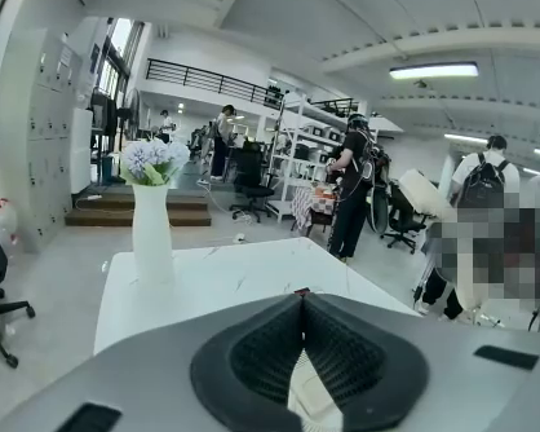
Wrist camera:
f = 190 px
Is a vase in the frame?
Yes
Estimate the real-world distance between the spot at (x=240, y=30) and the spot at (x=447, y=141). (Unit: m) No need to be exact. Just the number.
5.5
